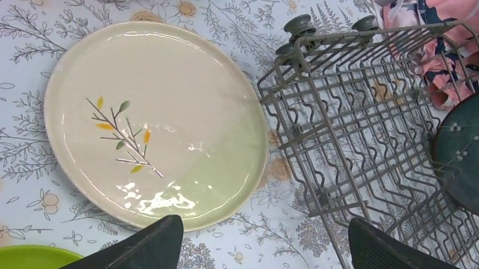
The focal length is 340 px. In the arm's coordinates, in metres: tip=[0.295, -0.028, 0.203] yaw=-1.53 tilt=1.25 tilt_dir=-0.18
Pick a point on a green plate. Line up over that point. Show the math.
Green plate: pixel (21, 261)
Spot straight below the gripper: (153, 255)
Offset right in the image ≈ -0.094 m
Offset up in the image ≈ -0.011 m
Image right, in the arm's axes = (cos(yaw), sin(yaw)) = (cos(-1.53), sin(-1.53)) = (0.041, -0.999)
Image up, in the arm's axes = (-sin(yaw), cos(yaw)) = (0.999, 0.041)
Move = offset right * image right + offset up * image up = -0.094 * (0.041, -0.999) + (-0.011) * (0.999, 0.041) = (-0.015, 0.093) m
New position = tip + move = (0.295, -0.028) + (-0.015, 0.093) = (0.280, 0.065) m
Distance to move = sqrt((-0.015)^2 + 0.093^2) = 0.094 m
Lined up before moving (within 0.02 m)? 0.094 >= 0.02, so no
